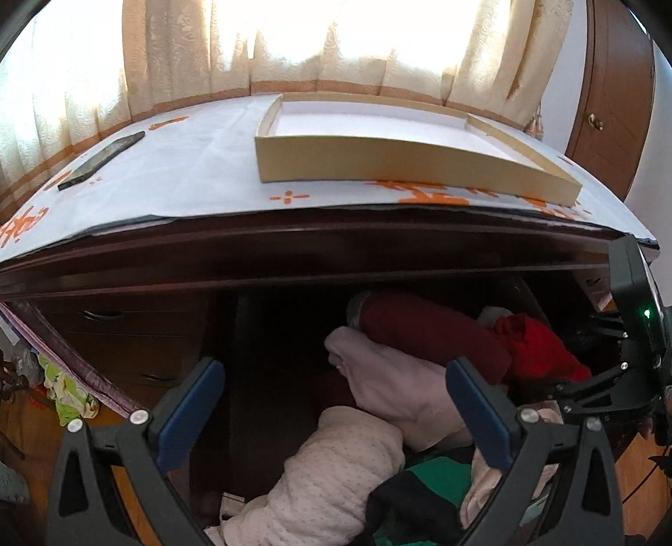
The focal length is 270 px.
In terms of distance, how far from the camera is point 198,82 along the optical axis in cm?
44.1

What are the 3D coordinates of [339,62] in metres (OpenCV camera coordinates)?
(0.010, -0.474, 0.465)

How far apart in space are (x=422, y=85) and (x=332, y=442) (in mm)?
711

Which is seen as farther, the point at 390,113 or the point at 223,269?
the point at 390,113

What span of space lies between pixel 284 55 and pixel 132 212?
0.543 meters

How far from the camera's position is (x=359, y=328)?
8.97 inches

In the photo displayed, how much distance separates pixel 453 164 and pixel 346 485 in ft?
0.652

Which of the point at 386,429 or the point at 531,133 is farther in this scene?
the point at 531,133

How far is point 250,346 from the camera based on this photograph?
0.229 meters

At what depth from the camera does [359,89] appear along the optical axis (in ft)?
1.721

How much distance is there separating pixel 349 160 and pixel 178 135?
24.5 cm

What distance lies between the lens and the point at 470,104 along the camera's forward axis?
1.797 feet

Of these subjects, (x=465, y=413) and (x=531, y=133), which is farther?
(x=531, y=133)

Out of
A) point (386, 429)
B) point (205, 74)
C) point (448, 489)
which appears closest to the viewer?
point (448, 489)

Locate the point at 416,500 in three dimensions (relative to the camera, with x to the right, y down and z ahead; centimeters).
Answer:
(4.1, 11.3, 9.4)

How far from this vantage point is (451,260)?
16.0 cm

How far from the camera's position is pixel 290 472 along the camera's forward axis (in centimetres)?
11.7

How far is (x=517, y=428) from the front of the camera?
0.172 ft

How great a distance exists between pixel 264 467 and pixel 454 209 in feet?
0.711

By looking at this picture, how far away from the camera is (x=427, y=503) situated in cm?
9.2

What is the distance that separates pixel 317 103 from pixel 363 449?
1.260ft

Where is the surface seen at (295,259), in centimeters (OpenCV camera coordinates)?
(-2.2, -0.7, 14.3)

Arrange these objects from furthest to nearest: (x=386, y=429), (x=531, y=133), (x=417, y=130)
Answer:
(x=531, y=133) → (x=417, y=130) → (x=386, y=429)
